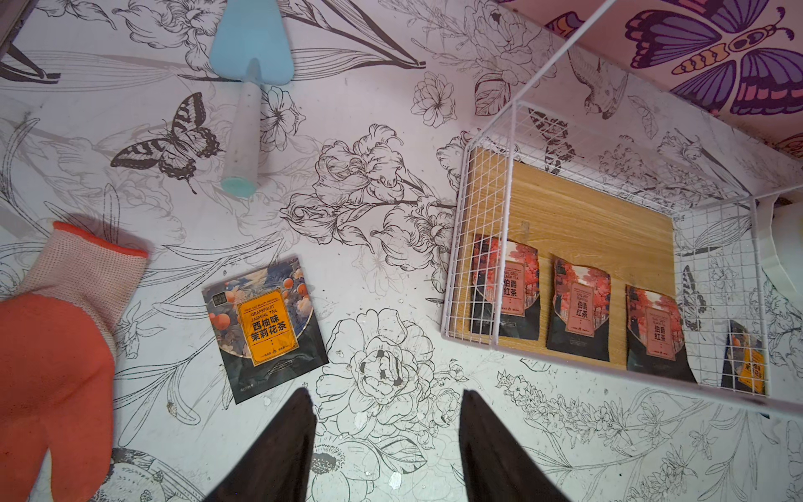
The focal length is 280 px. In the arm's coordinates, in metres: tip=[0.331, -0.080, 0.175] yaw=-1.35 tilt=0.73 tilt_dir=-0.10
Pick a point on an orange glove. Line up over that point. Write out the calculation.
Orange glove: at (60, 319)
Where the gripper would land: (339, 348)
Gap right in the picture ~ -0.196 m
Gap up in the picture ~ 0.025 m
Picture right, in the arm's axes = (cos(yaw), sin(yaw)) = (cos(-1.35), sin(-1.35)) = (0.219, -0.976)
Picture up, in the arm's axes = (-sin(yaw), cos(yaw)) = (0.976, 0.219)
Move = gap right * picture right + gap up * picture up = -0.196 * (0.219, -0.976) + 0.025 * (0.976, 0.219) = (-0.019, 0.197) m
Target = tip + move = (0.331, -0.080) + (-0.019, 0.197) = (0.312, 0.117) m
Distance to move = sqrt((-0.019)**2 + 0.197**2) = 0.198 m
Lined up already (within 0.02 m)? 0.198 >= 0.02, so no
